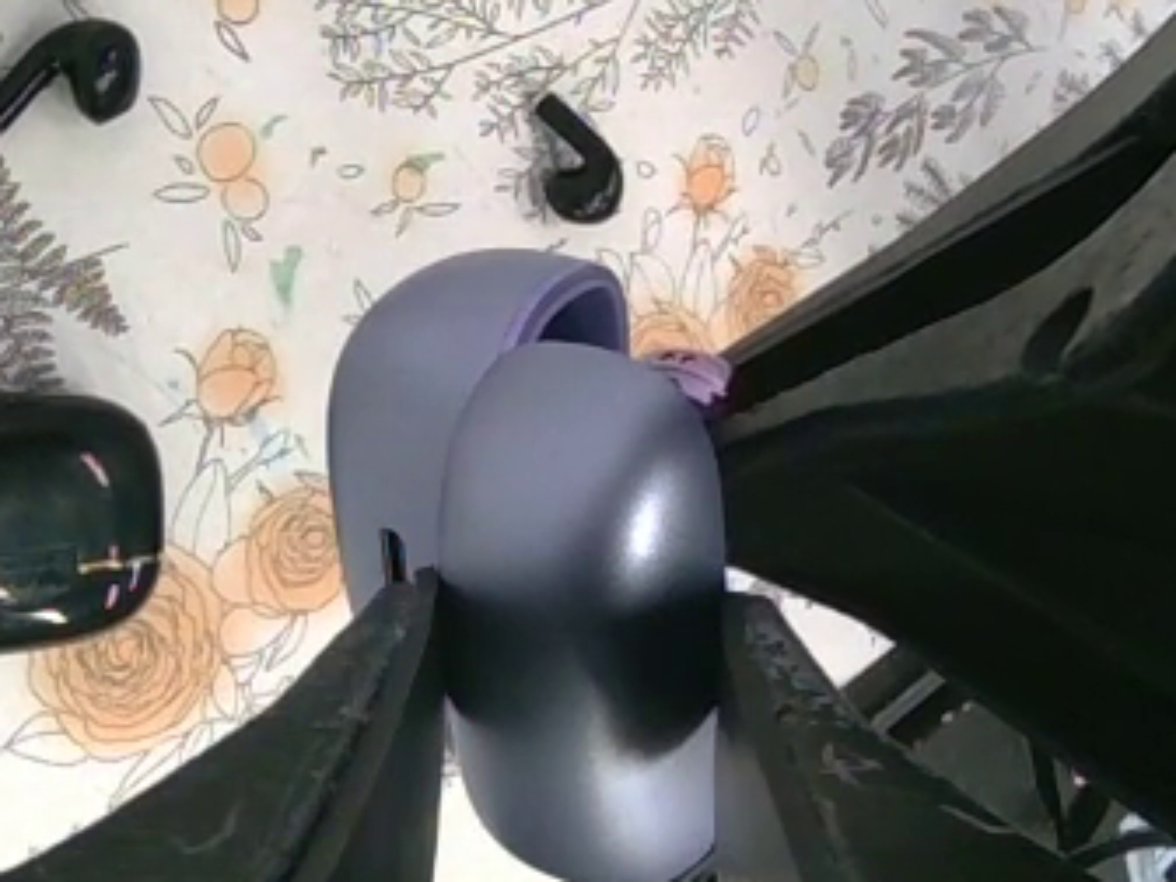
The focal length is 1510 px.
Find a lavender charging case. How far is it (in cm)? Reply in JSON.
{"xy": [519, 449], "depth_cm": 13.7}
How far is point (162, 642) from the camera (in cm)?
29.6
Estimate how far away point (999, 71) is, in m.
0.461
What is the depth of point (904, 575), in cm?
15.9
